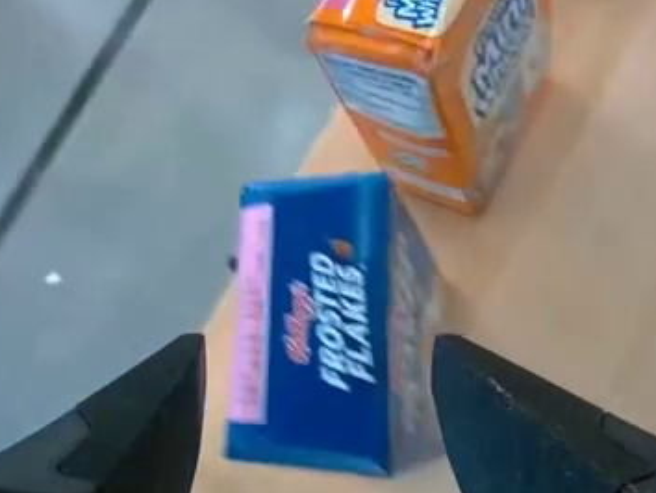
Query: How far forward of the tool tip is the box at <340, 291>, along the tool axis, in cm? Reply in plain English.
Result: The remaining forward travel before the fingers are even with the box at <340, 291> is 3.4 cm.
